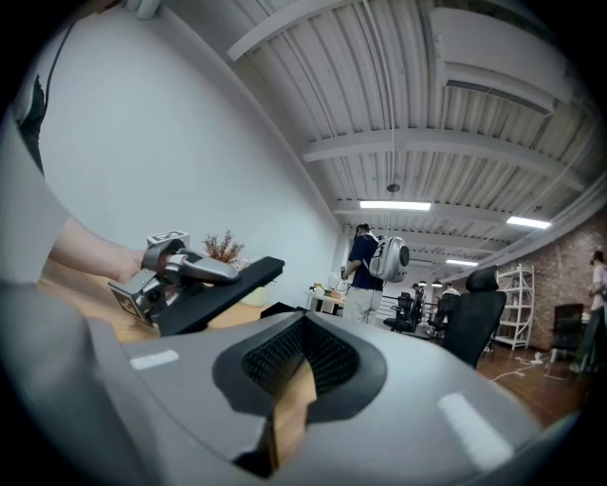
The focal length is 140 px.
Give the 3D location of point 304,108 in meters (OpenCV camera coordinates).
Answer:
(0.001, -1.870, 1.570)

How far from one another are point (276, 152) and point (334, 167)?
1.237 m

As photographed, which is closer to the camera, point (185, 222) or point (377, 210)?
point (185, 222)

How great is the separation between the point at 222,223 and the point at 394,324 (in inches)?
119.02

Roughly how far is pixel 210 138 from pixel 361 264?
6.081 ft

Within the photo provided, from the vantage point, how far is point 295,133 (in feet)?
6.274

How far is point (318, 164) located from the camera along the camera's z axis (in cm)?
257.7

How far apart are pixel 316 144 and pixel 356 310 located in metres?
2.362

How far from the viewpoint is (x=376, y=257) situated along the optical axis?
1.172 meters

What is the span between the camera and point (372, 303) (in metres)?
1.195

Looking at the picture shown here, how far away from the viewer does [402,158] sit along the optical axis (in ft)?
6.086

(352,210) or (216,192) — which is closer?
(216,192)

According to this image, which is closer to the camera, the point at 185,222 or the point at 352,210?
the point at 185,222

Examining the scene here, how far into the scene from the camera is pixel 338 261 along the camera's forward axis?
14.065 feet

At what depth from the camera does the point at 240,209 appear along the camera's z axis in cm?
145.5

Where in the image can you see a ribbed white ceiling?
(427,114)

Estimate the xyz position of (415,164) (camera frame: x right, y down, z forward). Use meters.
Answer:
(1.821, -1.280, 1.833)

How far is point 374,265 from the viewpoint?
117.1cm
